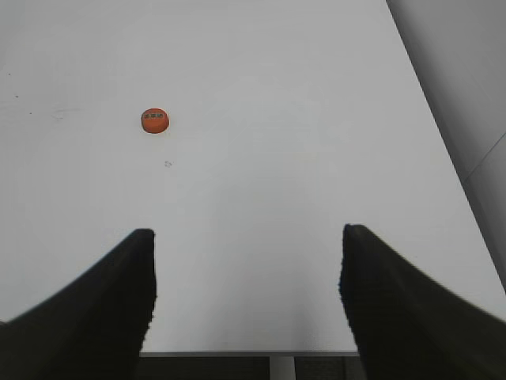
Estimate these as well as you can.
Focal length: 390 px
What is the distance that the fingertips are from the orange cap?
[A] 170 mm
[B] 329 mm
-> B
